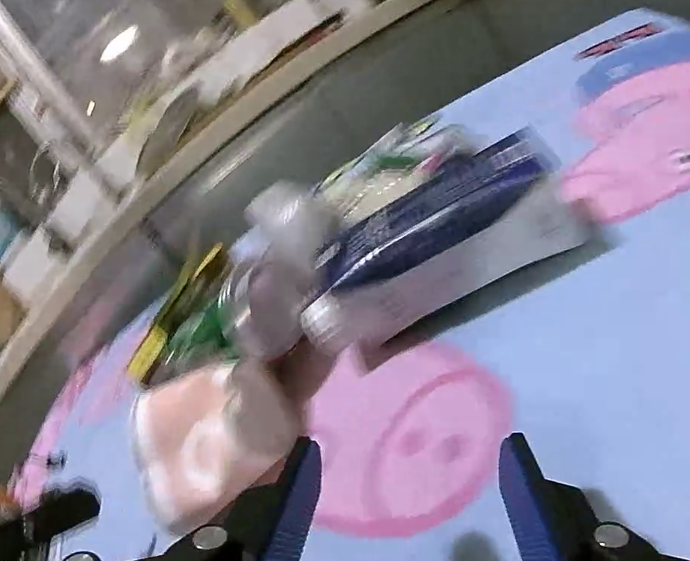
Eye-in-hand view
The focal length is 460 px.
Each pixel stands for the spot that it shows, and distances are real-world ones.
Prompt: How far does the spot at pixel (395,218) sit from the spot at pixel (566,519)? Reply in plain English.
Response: I'd say 15.2 cm.

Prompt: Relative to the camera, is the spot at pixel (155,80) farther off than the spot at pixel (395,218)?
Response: Yes

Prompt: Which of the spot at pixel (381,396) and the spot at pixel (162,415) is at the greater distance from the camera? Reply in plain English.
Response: Farther: the spot at pixel (162,415)

